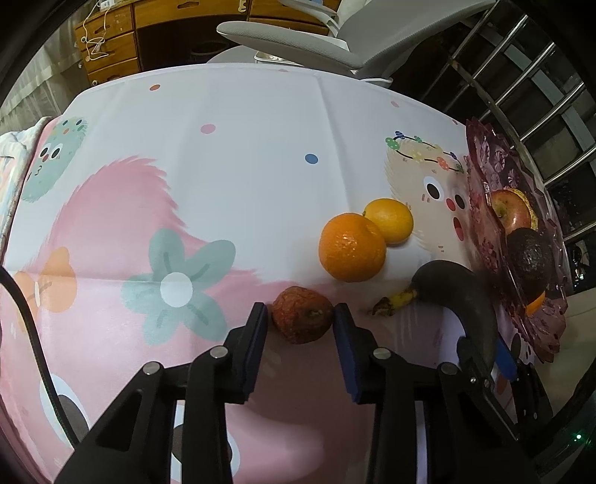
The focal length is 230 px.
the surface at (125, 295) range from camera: 11 centimeters.
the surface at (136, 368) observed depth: 10 centimeters.
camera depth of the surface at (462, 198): 21 centimeters.
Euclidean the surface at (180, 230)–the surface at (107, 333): 8 centimeters.
